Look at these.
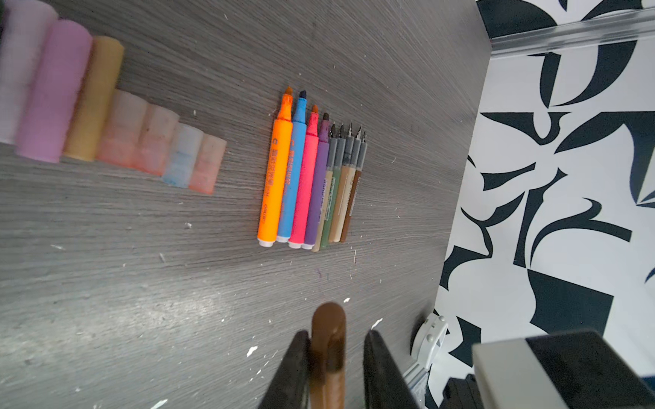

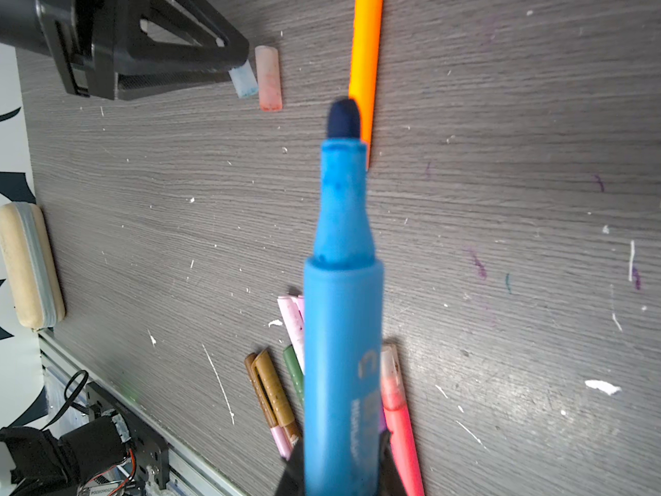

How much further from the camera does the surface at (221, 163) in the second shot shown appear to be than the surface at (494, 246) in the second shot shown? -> 4.6 inches
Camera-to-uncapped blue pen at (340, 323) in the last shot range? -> 2.3 inches
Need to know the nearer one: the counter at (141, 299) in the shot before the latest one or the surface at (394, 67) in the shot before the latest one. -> the counter at (141, 299) in the shot before the latest one
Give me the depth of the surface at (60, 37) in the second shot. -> 6.9 inches
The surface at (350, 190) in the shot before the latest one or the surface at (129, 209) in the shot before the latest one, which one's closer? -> the surface at (129, 209) in the shot before the latest one
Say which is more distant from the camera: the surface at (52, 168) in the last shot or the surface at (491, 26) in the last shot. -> the surface at (52, 168) in the last shot
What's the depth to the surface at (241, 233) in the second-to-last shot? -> 8.3 inches
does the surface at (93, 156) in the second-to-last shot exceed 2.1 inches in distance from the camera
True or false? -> true
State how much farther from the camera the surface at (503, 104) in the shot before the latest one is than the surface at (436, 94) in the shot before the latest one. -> 7.5 inches
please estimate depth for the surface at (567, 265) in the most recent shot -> 6.3 inches
